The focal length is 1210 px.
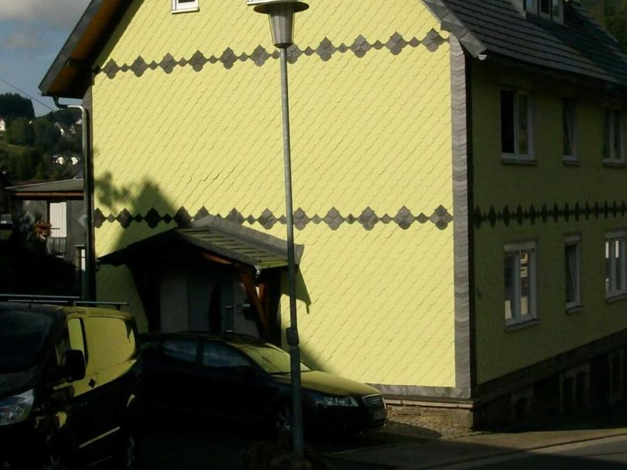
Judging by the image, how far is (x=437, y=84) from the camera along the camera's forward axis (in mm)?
20150

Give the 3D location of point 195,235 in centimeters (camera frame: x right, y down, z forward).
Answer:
(-208, 0, 2127)

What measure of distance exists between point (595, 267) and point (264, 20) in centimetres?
1022

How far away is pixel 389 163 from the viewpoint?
20649 millimetres

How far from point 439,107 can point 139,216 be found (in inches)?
256

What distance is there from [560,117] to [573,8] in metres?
5.11

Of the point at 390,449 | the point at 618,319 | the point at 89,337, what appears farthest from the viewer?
the point at 618,319

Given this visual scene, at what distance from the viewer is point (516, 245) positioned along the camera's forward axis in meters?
22.4

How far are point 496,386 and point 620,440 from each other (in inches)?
88.8

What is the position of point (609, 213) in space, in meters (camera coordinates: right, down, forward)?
(6.83, -0.50, 28.21)

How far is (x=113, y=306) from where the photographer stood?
1382 cm

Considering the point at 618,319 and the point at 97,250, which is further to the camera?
the point at 618,319

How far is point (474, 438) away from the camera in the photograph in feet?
64.4

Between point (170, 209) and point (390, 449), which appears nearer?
point (390, 449)

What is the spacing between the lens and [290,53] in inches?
849

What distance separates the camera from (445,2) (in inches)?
775

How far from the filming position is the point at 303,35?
21.3 meters

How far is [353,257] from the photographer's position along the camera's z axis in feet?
68.4

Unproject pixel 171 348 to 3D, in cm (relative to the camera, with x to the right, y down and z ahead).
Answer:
(-214, 172, 1839)

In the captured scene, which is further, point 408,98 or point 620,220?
point 620,220

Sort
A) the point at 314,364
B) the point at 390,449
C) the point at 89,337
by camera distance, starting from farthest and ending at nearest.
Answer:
the point at 314,364 > the point at 390,449 > the point at 89,337

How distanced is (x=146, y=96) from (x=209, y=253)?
4.10 metres

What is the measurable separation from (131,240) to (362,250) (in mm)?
5071
